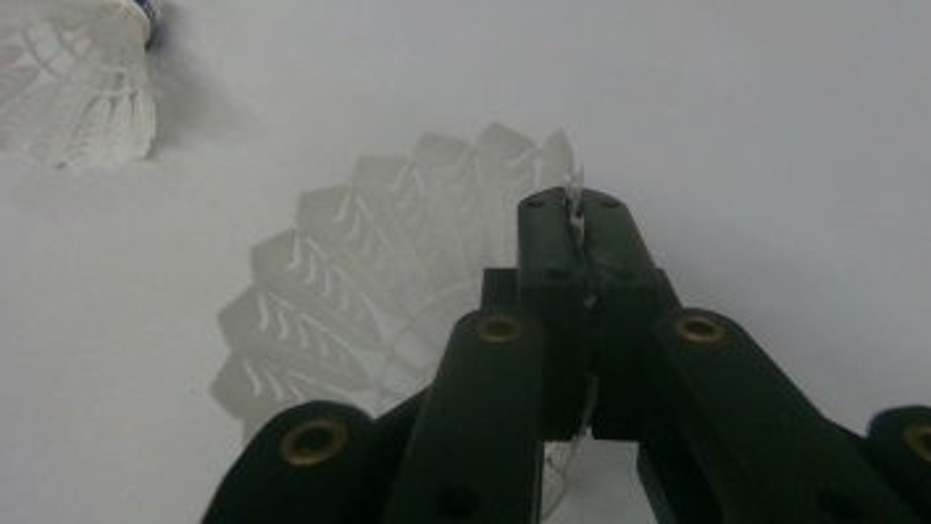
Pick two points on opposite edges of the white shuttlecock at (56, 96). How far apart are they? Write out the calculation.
Real size ≈ 5.9 cm
Opposite edges: (56, 1), (56, 164)
Size in the image = 164 − 1 = 163 px
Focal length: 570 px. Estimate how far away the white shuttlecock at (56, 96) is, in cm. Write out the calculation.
Distance from the camera = focal length × real size / size in the image = 570 × 5.9 / 163 = 20.6 cm
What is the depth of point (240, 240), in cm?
19.9
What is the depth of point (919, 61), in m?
0.219
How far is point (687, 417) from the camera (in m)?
0.061
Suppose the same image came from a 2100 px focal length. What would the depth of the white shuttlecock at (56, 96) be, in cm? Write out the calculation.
Distance from the camera = focal length × real size / size in the image = 2100 × 5.9 / 163 = 76.0 cm
